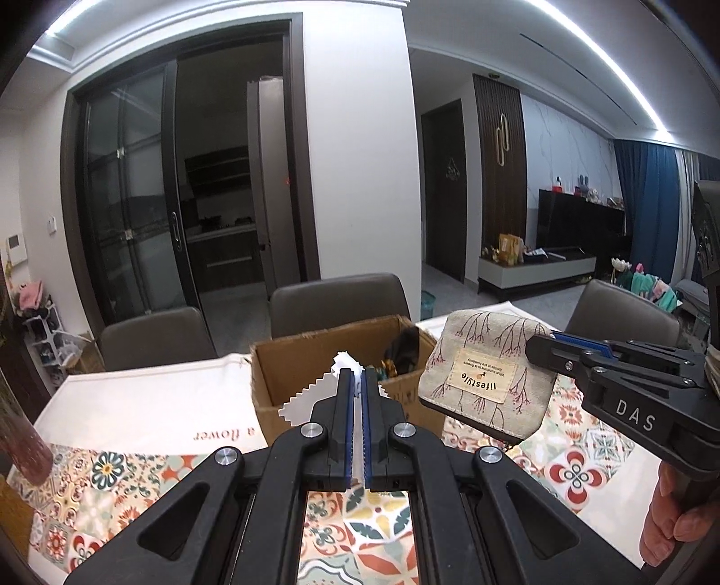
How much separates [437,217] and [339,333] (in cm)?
328.1

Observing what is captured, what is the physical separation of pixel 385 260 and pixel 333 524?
137.0 cm

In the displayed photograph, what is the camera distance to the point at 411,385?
0.292 metres

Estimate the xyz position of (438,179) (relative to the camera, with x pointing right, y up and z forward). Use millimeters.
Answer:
(1023, 1591, 3123)

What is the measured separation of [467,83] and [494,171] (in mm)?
981

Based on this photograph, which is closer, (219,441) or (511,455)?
(511,455)

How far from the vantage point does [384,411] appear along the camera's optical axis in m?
0.090

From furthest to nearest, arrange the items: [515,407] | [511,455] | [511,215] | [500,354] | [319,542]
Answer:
[511,215] → [511,455] → [319,542] → [500,354] → [515,407]

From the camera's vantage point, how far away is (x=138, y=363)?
1.885 ft

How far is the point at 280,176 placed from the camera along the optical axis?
1.368m

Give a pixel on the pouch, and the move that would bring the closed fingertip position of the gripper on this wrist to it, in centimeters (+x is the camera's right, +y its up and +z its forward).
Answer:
(486, 374), offset (8.6, -1.0, 3.4)

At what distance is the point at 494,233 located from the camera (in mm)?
2478

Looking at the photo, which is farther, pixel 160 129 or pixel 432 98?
pixel 432 98

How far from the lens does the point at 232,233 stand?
2.991 m

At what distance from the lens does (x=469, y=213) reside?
2.615 meters

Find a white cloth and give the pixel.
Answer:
(311, 398)

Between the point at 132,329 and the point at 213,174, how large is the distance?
3.073 meters

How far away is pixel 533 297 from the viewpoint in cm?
248.4

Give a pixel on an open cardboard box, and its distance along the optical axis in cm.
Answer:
(288, 360), 39.3 cm

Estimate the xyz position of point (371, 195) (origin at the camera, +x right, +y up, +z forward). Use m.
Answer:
(0.078, 0.570, 1.354)
